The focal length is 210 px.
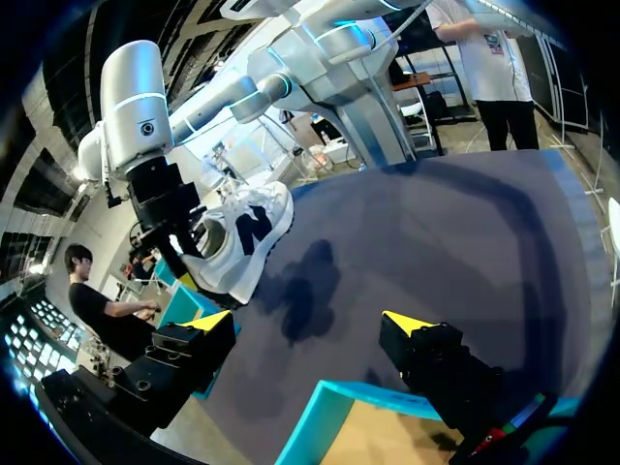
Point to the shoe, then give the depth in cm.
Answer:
[243,243], 31.6 cm

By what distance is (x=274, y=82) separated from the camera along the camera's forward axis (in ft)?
2.073

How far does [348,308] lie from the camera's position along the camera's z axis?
420mm

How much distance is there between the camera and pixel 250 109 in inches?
22.51

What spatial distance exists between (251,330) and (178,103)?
5993mm

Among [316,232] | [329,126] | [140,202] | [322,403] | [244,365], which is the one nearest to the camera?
[140,202]

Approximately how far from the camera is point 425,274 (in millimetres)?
360

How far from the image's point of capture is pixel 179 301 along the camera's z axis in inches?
28.69

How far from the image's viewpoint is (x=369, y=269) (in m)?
0.451

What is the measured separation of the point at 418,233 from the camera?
1.404 ft

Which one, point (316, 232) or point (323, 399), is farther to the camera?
point (316, 232)

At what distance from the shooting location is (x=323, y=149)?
257.3cm

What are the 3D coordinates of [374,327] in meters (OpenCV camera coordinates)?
(0.129, 0.177, 0.358)

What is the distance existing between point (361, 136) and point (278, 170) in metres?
2.752

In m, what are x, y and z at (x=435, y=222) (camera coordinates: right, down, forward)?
(0.298, -0.035, 0.413)

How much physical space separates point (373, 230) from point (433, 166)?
0.294 meters

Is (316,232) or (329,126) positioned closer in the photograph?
(316,232)

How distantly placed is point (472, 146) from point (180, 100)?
6.141 metres
